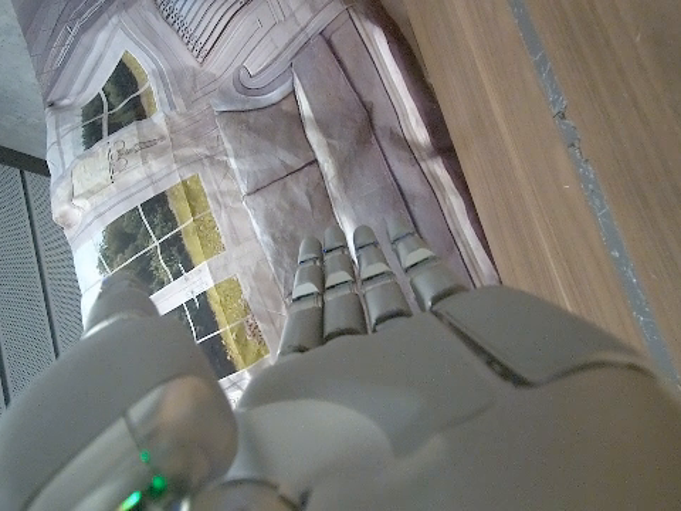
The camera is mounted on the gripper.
The spot at (239, 331) closer than 40 centimetres to the lens?
A) Yes
B) No
B
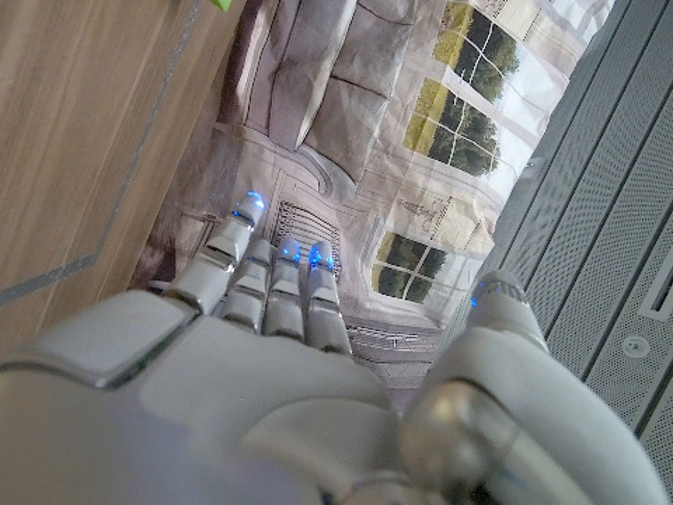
The spot at (497, 24) closer than 40 centimetres to the lens?
A) Yes
B) No
B
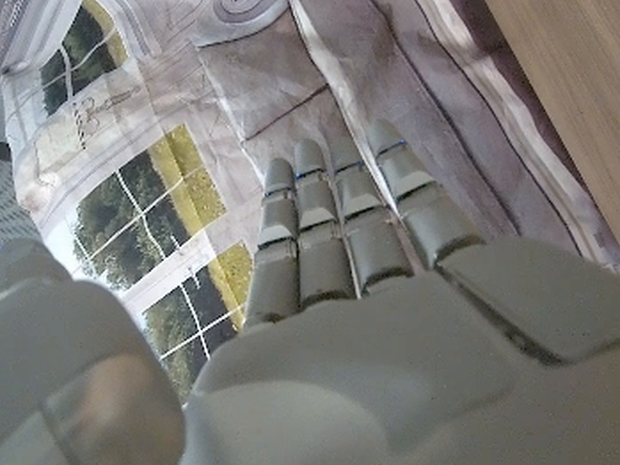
The spot at (244, 59) closer than 26 centimetres to the lens?
A) Yes
B) No
B
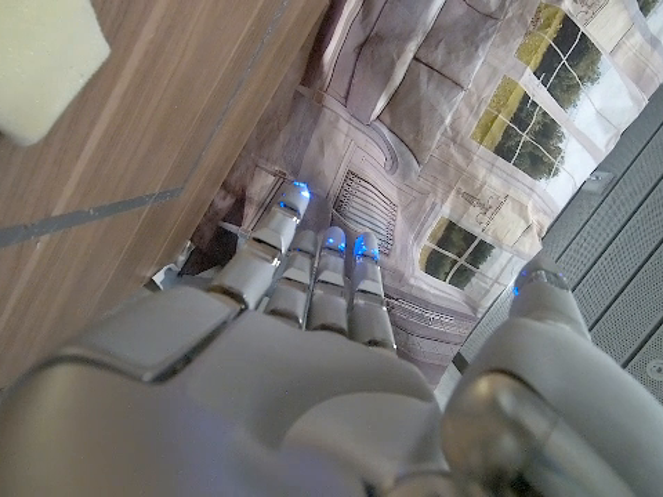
The spot at (405, 46) closer than 60 centimetres to the lens?
A) Yes
B) No
B
